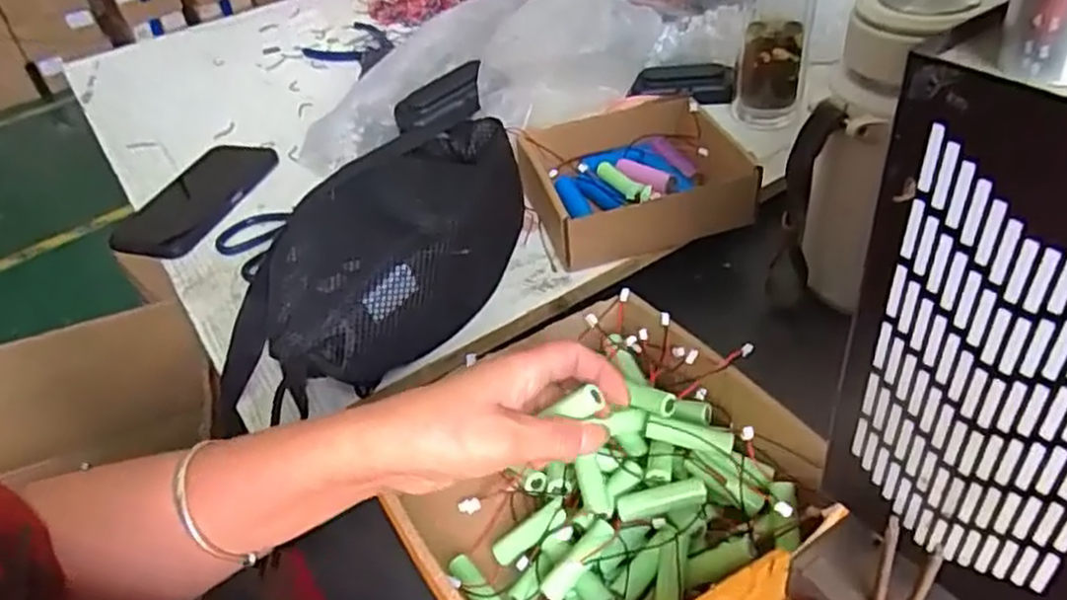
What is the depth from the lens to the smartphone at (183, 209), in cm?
70.8
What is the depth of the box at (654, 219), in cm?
62.2
